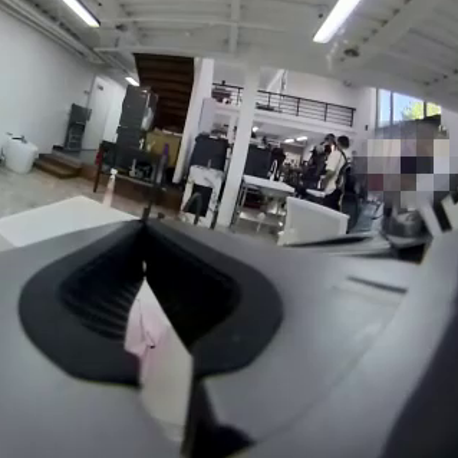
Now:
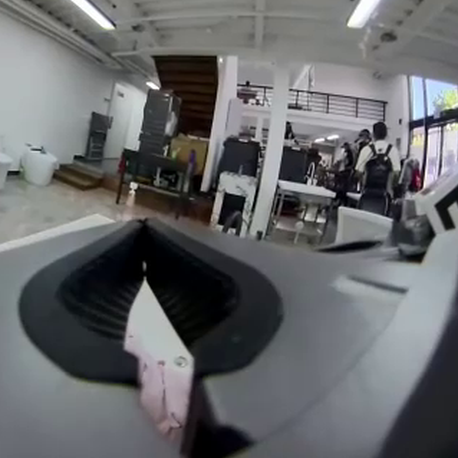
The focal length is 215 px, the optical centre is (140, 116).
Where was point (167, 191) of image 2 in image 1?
[141, 181]
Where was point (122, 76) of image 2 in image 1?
[103, 70]
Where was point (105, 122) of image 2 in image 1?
[84, 114]
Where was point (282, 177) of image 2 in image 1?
[246, 172]
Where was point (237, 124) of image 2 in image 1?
[210, 121]
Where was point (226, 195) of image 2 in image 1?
[194, 186]
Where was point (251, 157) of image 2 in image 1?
[220, 152]
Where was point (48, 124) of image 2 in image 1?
[30, 114]
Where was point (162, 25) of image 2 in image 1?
[145, 25]
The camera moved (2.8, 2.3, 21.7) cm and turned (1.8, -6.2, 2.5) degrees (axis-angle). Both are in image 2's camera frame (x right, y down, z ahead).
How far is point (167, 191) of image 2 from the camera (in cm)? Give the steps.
Match in image 1: (141, 181)
Lens distortion: small
With the camera's turn undone = (141, 181) rotated by (-1.8, 6.2, -2.5) degrees = (168, 188)
Disparity in y = 188 − 191 = -3 px, too small to triangulate
Depth by eye ≈ 306.8 cm
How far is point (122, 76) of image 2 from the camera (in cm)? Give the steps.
Match in image 1: (103, 70)
Lens distortion: small
With the camera's turn undone = (103, 70) rotated by (-1.8, 6.2, -2.5) degrees = (125, 79)
Disparity in x = 125 − 122 = 3 px, too small to triangulate
Depth by eye ≈ 544.5 cm
